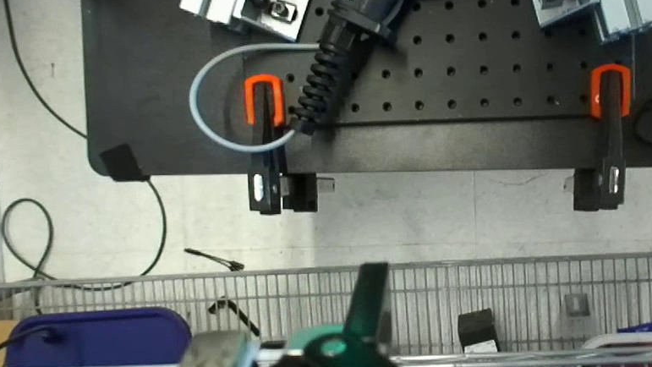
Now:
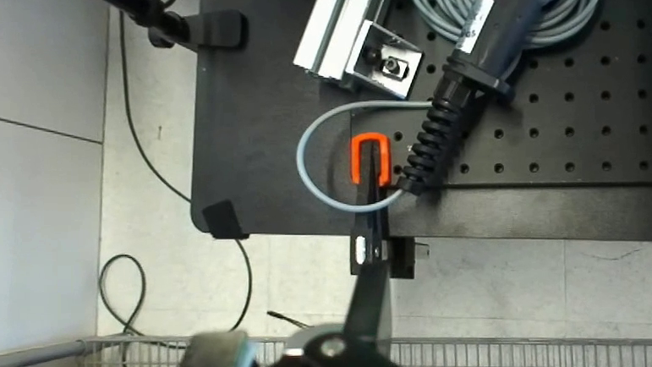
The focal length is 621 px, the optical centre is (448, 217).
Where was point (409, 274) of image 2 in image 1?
[312, 207]
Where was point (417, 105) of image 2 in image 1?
[307, 47]
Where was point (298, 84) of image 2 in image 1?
[189, 27]
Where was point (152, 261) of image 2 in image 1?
[57, 204]
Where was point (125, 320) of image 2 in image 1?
[34, 265]
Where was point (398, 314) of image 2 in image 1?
[316, 245]
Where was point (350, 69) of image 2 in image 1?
[237, 14]
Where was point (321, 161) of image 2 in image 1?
[217, 103]
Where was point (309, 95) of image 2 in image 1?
[200, 38]
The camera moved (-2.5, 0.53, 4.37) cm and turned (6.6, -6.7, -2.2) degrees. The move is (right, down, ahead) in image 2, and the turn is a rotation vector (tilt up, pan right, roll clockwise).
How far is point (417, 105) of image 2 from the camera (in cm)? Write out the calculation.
Match in image 1: (307, 47)
Lens distortion: small
Without the rotation = (307, 47) rotated by (-6.6, 6.7, 2.2) degrees = (389, 121)
Parallax in x = 389 - 417 = -28 px
Pixels from centre = 389 - 448 = -59 px
Depth = (focal length × move right - pixels from centre × move ahead) / parallax = (621 × (-2.5) - (-59) × 4.37) / (-28) = (-1552.5 - (-257.83)) / (-28) = -1294.67 / (-28) = 46.2 cm
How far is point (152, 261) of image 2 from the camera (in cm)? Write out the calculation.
Match in image 1: (57, 204)
Lens distortion: small
Without the rotation = (57, 204) rotated by (-6.6, 6.7, 2.2) degrees = (150, 262)
Parallax in x = 150 - 152 = -2 px, too small to triangulate
Depth ≈ 142.4 cm
